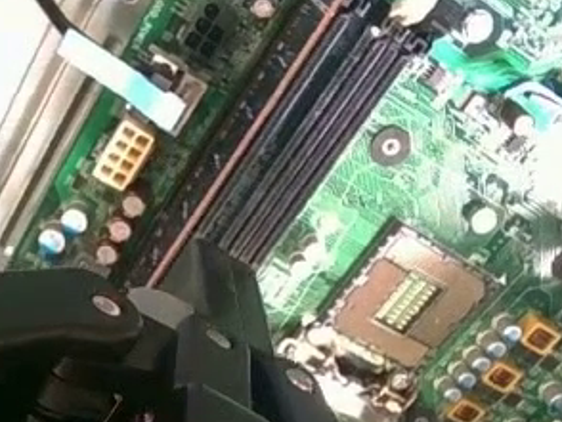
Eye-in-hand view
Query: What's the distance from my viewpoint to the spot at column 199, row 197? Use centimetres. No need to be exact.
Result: about 20 centimetres
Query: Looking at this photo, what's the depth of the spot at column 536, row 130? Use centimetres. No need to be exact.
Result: about 24 centimetres
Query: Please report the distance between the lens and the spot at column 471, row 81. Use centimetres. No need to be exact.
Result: about 23 centimetres
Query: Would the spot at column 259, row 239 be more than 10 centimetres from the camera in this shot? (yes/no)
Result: yes
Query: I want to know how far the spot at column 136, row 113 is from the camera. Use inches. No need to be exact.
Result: about 8 inches
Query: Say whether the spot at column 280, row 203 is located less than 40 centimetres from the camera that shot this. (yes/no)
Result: yes
